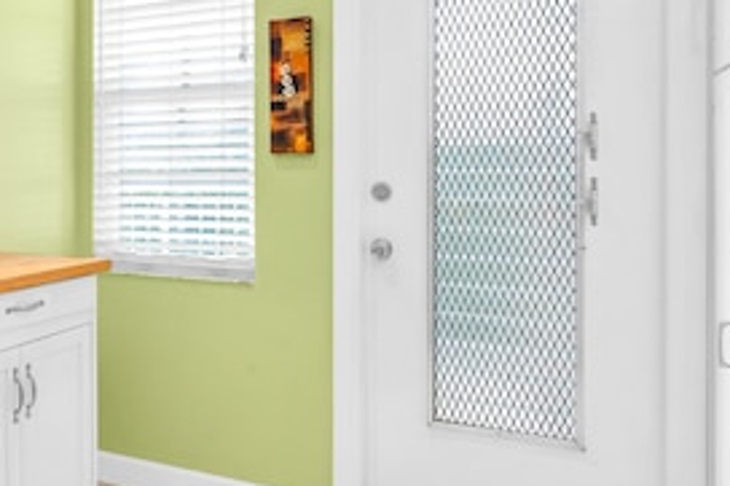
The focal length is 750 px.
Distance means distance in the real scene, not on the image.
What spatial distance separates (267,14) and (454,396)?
144cm

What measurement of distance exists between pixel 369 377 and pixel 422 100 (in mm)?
955

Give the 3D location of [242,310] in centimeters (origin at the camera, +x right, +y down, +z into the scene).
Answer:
(-46, 25, 273)

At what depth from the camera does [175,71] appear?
2748mm

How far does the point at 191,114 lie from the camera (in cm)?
275

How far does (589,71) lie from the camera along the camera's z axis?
245 cm

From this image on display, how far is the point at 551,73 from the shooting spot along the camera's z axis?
2482mm

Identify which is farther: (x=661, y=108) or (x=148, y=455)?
(x=148, y=455)

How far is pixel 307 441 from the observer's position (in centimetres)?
270

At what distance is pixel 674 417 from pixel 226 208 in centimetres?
150

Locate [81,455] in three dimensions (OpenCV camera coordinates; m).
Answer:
(-0.84, 0.63, 2.13)

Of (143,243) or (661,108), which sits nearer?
(661,108)

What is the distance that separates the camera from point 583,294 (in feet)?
8.25

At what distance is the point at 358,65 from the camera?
100 inches

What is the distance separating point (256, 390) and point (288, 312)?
32 cm

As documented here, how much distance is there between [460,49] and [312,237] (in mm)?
785

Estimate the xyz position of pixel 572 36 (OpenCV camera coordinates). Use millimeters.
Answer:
(598, -635, 2458)

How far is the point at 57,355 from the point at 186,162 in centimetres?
102

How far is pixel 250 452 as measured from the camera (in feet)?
9.07

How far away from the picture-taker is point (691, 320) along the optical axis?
7.85 ft
